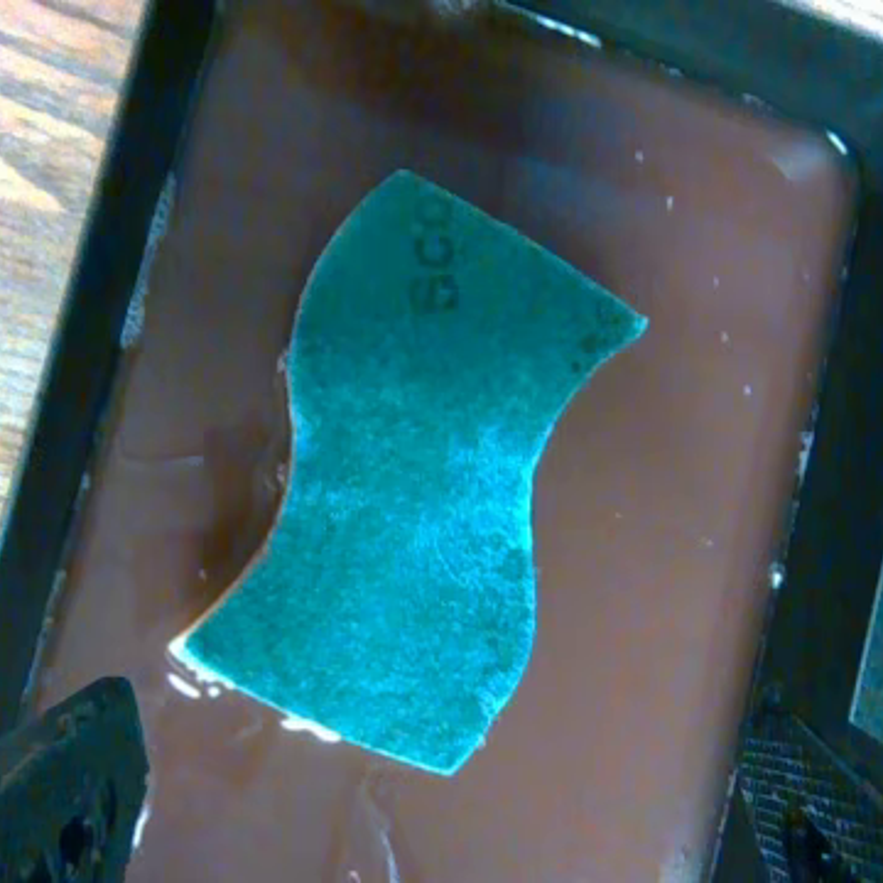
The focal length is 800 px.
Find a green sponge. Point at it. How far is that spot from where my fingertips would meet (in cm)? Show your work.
Where the fingertips would meet: at (437, 725), depth: about 9.5 cm
Green sponge: at (366, 629), depth: about 16.9 cm
Forward = object depth - fingertip depth = 16.9 - 9.5 = 7.4 cm
Right of the fingertips: about -1.6 cm
Down from the fingertips: about 0.6 cm
Total distance = sqrt(forward^2 + right^2 + down^2) = sqrt(7.4^2 + (-1.6)^2 + 0.6^2) = 7.6 cm
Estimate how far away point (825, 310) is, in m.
0.215
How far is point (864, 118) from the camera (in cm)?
20.4
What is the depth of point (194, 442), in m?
0.182
